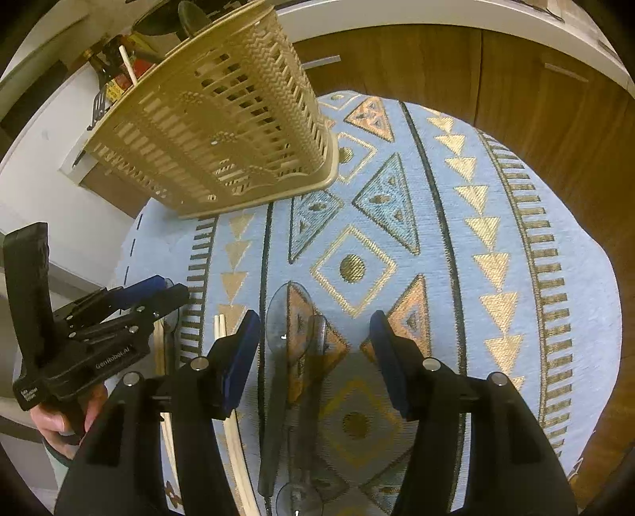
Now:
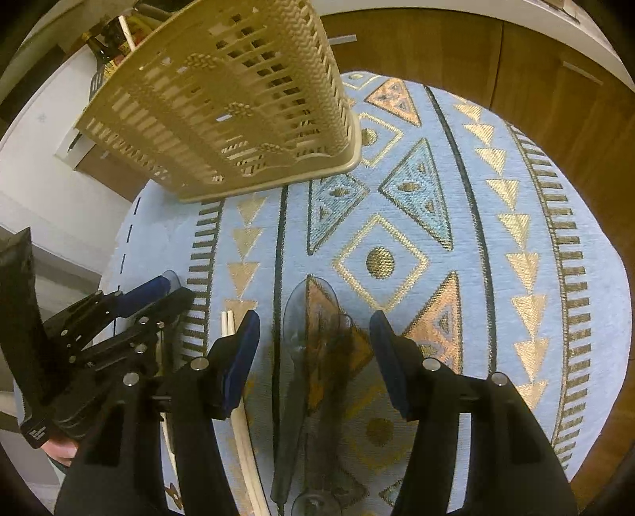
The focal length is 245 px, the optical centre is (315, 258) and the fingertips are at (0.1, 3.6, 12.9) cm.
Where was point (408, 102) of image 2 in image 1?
[383, 119]
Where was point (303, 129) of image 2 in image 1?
[286, 151]
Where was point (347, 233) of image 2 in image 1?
[324, 244]
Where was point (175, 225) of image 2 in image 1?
[175, 239]
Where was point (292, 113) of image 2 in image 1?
[275, 137]
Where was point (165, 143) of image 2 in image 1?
[164, 165]
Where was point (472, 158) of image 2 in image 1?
[442, 168]
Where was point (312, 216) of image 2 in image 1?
[293, 229]
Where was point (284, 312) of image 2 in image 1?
[268, 315]
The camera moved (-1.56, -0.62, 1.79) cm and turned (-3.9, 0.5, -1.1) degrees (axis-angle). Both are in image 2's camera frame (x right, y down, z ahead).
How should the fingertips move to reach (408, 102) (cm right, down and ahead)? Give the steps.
In image 1: (383, 119)
Lens distortion: too large to triangulate
Depth ≈ 16.7 cm
Right of the camera ≈ 7.9 cm
Down from the camera ≈ -13.3 cm
From the fingertips = (right, down, depth) - fingertips = (7.9, -13.3, 16.7) - (0.1, 3.6, 12.9) = (7.8, -16.9, 3.8) cm
Between the fingers? no
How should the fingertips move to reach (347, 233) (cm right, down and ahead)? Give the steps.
In image 1: (324, 244)
Lens distortion: small
With the camera's turn undone = (324, 244) rotated by (3.9, -0.5, 1.1) degrees = (322, 227)
Parallax in x = 322 - 347 = -25 px
Pixels from centre = 322 - 315 = 7 px
Depth = (focal length · move right - pixels from centre · move ahead) / parallax = (245 · (-1.56) - 7 · 1.79) / (-25) = (-382.2 - 12.53) / (-25) = -394.73 / (-25) = 15.8 cm
Right of the camera = (x - centre x) · depth / focal length = (347 - 315) · 15.8 / 245 = 2.1 cm
Down from the camera = (y - centre y) · depth / focal length = (233 - 258) · 15.8 / 245 = -1.6 cm
From the fingertips = (right, down, depth) - fingertips = (2.1, -1.6, 15.8) - (0.1, 3.6, 12.9) = (2.0, -5.2, 2.9) cm
Between the fingers? no
